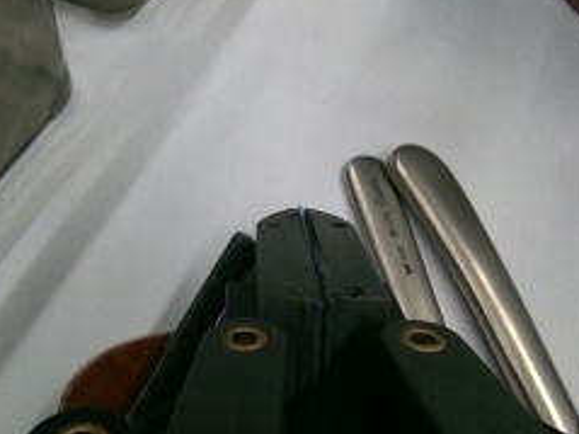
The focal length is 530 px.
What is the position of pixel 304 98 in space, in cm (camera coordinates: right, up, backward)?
(0.4, 3.6, -16.2)

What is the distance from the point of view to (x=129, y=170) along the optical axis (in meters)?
0.139

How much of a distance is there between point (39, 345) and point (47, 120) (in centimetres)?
6.2

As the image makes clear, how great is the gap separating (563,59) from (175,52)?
0.442 feet

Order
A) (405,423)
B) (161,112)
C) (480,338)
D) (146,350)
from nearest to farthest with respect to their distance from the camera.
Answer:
(405,423) → (146,350) → (480,338) → (161,112)

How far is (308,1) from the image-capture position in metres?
0.187

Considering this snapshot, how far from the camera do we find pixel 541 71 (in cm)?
18.6

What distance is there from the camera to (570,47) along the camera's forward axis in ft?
0.639

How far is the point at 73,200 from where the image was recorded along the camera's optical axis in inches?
5.17

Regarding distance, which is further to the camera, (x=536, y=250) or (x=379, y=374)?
(x=536, y=250)

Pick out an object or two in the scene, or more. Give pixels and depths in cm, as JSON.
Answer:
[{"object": "bowl", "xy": [105, 377], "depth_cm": 9.1}]

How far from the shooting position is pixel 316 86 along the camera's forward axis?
16.6 centimetres

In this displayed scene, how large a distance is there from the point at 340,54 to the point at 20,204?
109mm

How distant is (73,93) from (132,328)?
74 mm

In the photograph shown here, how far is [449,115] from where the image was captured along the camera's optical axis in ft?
0.552

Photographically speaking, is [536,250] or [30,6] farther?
[536,250]

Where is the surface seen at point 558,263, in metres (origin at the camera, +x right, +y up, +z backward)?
(0.072, -0.012, -0.146)

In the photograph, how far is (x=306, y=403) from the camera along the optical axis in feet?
0.245
